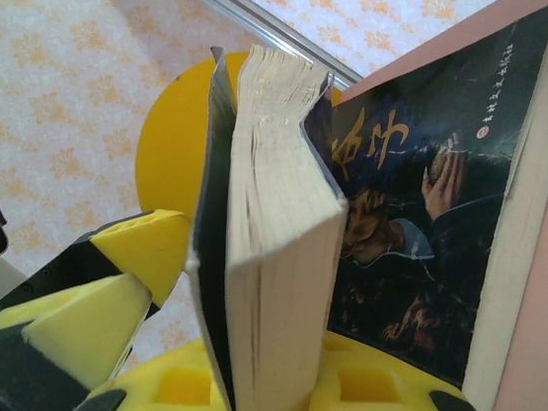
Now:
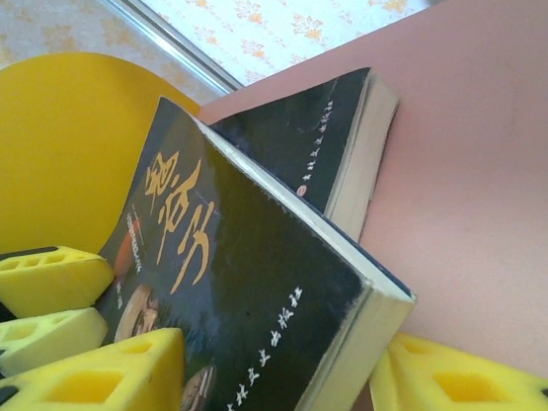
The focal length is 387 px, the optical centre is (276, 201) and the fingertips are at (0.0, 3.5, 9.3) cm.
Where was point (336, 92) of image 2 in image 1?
[516, 35]
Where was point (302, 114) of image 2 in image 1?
[472, 66]
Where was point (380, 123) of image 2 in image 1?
out of view
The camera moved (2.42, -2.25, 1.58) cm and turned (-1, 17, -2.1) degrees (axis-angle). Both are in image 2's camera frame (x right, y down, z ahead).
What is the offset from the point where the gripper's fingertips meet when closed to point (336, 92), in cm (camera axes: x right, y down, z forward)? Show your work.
Same point in image 1: (516, 35)
Lens distortion: small
Without the rotation = (516, 35) rotated by (1, -17, 2.1) degrees = (384, 54)
Shift in x = 384 - 336 = 48 px
Pixels from centre = 384 - 276 = 108 px
Depth = (focal length * move right - pixels from centre * move ahead) / shift = (387 * 2.42 - 108 * 1.58) / 48 = (936.54 - 170.64) / 48 = 765.9 / 48 = 16.0 cm
Right of the camera = (x - centre x) * depth / focal length = (336 - 276) * 16.0 / 387 = 2.5 cm
Down from the camera = (y - centre y) * depth / focal length = (92 - 201) * 16.0 / 387 = -4.5 cm
From the fingertips = (right, down, depth) - fingertips = (2.5, -4.5, 16.0) - (0.0, 3.5, 9.3) = (2.5, -8.0, 6.7) cm
Would the fingertips close on that exact spot? no
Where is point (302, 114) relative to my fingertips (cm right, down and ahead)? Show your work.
Same point in image 1: (472, 66)
Lens distortion: small
Without the rotation = (472, 66) rotated by (1, -17, 2.1) degrees = (348, 76)
Shift in x = 348 - 302 = 46 px
Pixels from centre = 348 - 276 = 72 px
Depth = (focal length * move right - pixels from centre * move ahead) / shift = (387 * 2.42 - 72 * 1.58) / 46 = (936.54 - 113.76) / 46 = 822.78 / 46 = 17.9 cm
Right of the camera = (x - centre x) * depth / focal length = (302 - 276) * 17.9 / 387 = 1.2 cm
Down from the camera = (y - centre y) * depth / focal length = (114 - 201) * 17.9 / 387 = -4.0 cm
From the fingertips = (right, down, depth) - fingertips = (1.2, -4.0, 17.9) - (0.0, 3.5, 9.3) = (1.2, -7.5, 8.6) cm
Would the fingertips close on that exact spot? no
